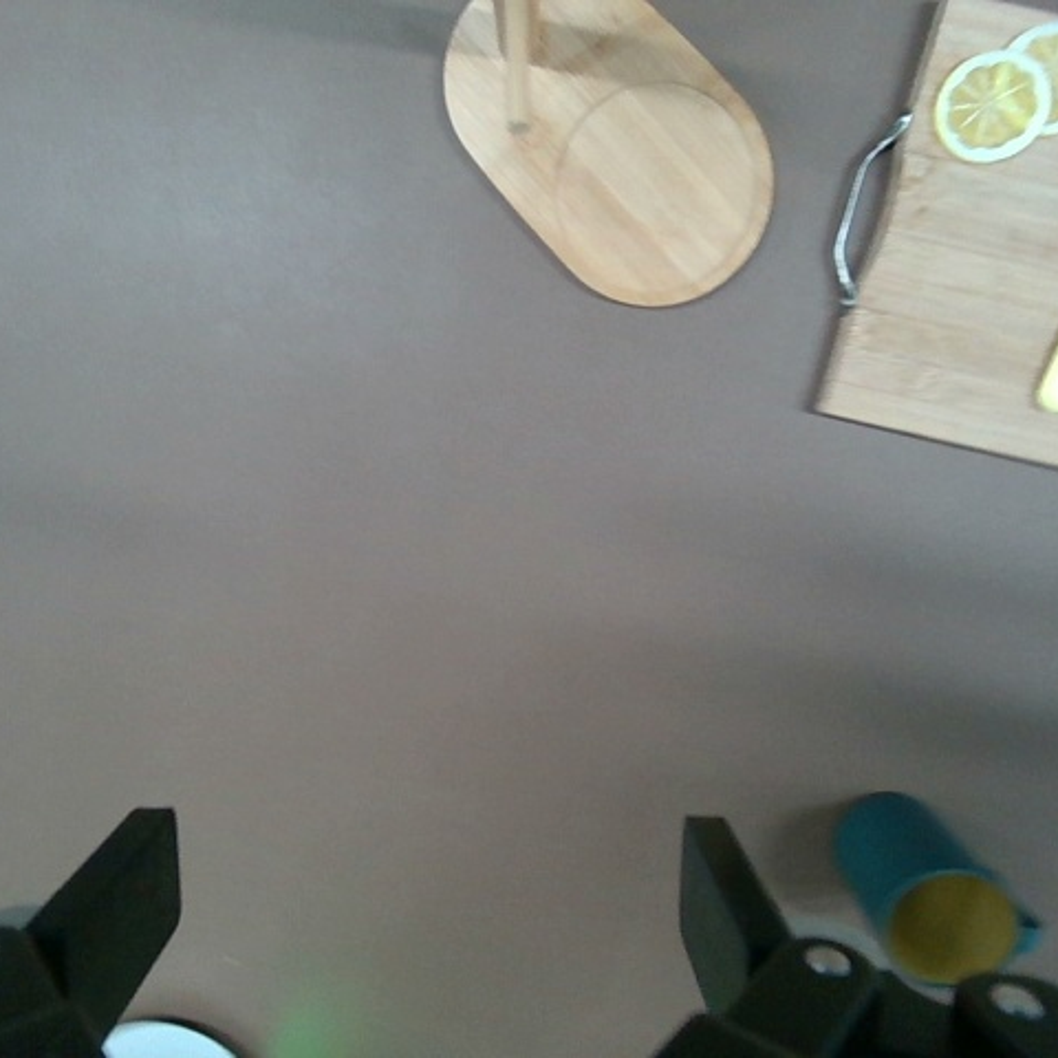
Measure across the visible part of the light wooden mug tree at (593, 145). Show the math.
Physical size: about 13.7 cm
Edges: (518, 213), (697, 53)
Size in pixels = sqrt((697 - 518)^2 + (213 - 53)^2) = 240 px
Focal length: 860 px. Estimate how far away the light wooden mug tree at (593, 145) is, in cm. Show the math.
Distance = focal length * physical size / size in pixels = 860 * 13.7 / 240 = 49.1 cm
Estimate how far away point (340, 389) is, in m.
0.552
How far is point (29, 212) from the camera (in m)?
0.539
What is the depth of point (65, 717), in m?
0.611
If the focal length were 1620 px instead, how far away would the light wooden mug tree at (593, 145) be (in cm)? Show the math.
Distance = focal length * physical size / size in pixels = 1620 * 13.7 / 240 = 92.5 cm
